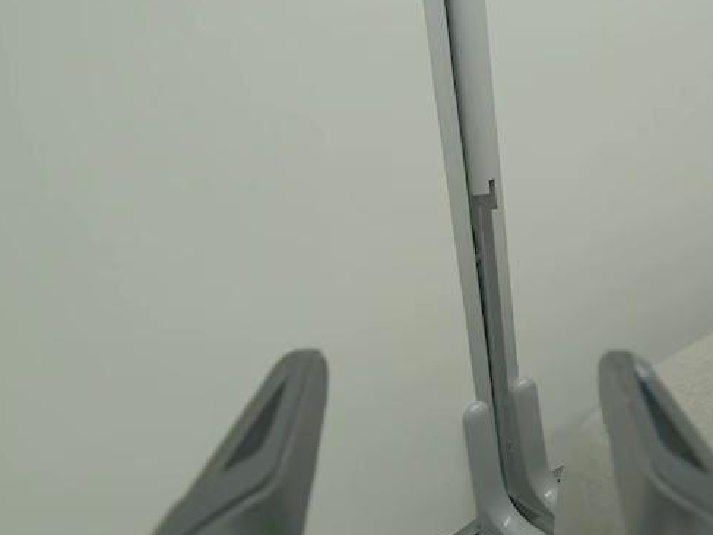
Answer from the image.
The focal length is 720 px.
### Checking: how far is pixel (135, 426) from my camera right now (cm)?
The camera is 65.1 cm from pixel (135, 426).

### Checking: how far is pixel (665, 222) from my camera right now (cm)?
The camera is 97.4 cm from pixel (665, 222).

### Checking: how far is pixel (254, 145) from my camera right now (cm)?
The camera is 66.6 cm from pixel (254, 145).

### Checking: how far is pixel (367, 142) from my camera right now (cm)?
The camera is 72.2 cm from pixel (367, 142).

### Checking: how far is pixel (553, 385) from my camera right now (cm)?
The camera is 92.2 cm from pixel (553, 385).

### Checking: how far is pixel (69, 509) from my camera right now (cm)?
The camera is 63.5 cm from pixel (69, 509).

